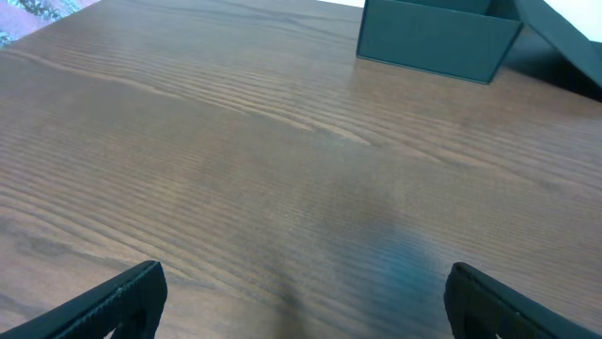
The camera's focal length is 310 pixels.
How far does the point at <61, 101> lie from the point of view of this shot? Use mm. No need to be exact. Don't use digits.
Three hundred fifty millimetres
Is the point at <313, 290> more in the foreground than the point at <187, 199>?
Yes
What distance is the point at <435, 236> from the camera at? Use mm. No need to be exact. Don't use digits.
Two hundred forty-seven millimetres
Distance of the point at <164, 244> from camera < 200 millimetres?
No
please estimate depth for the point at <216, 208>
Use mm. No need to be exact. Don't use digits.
Two hundred sixty millimetres
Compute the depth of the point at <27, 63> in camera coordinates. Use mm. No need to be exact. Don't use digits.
Three hundred ninety-nine millimetres
